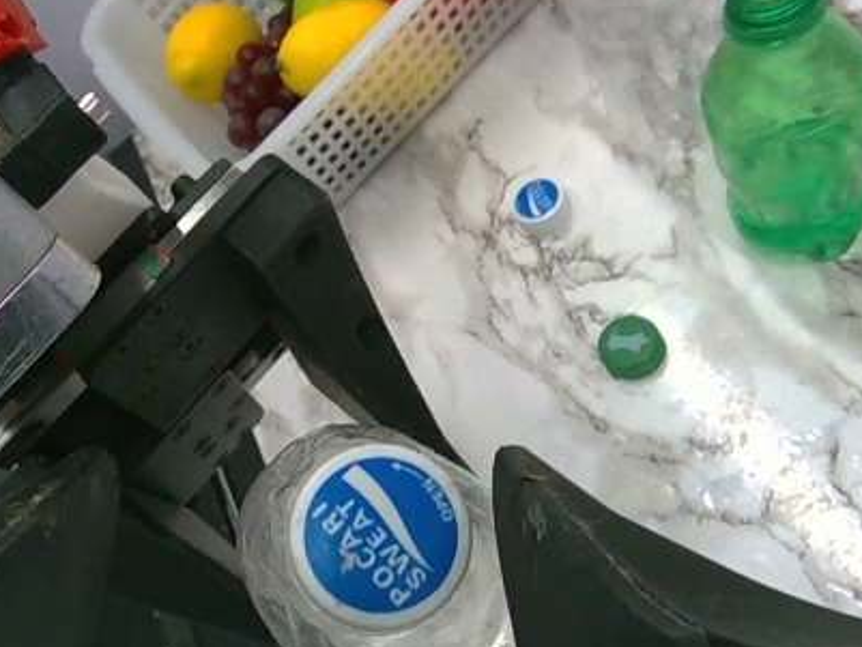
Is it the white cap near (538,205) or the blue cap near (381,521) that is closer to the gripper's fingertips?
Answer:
the blue cap
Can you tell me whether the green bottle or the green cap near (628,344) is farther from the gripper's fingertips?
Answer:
the green cap
